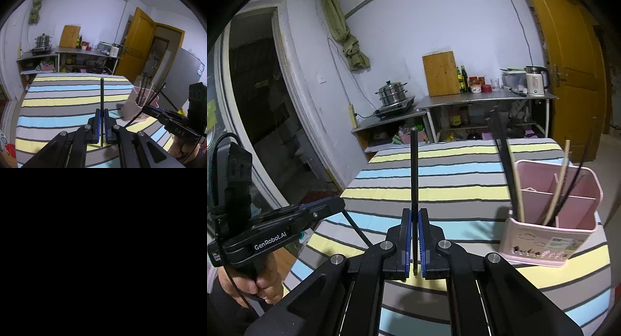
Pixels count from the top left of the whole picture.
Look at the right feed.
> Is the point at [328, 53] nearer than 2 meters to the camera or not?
Yes
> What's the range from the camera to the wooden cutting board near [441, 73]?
About 1.28 meters
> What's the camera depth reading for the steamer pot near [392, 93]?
About 1.27 meters
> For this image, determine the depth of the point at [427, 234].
About 0.09 meters
